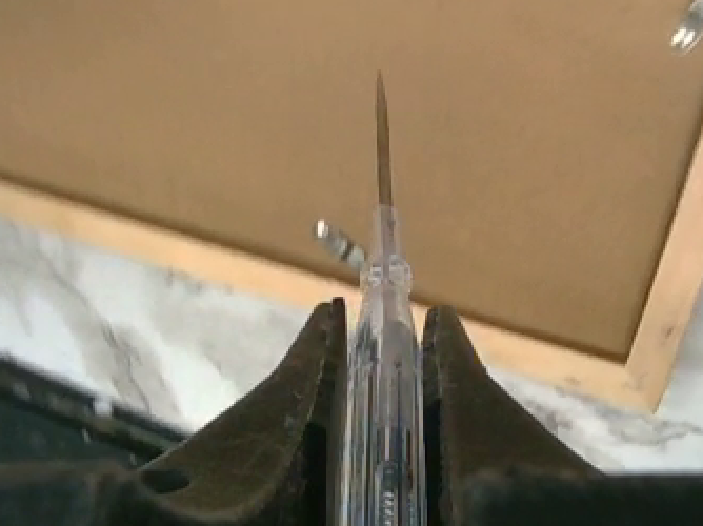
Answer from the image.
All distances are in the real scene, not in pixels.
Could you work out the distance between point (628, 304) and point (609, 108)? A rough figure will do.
7cm

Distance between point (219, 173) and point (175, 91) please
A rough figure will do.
3cm

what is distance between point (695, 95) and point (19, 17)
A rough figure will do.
25cm

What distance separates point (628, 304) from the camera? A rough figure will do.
28cm

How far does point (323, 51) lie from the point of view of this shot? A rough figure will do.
29cm

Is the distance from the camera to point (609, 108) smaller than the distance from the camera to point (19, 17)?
yes

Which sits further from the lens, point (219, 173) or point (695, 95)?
point (219, 173)

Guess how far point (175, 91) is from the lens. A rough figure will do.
32cm

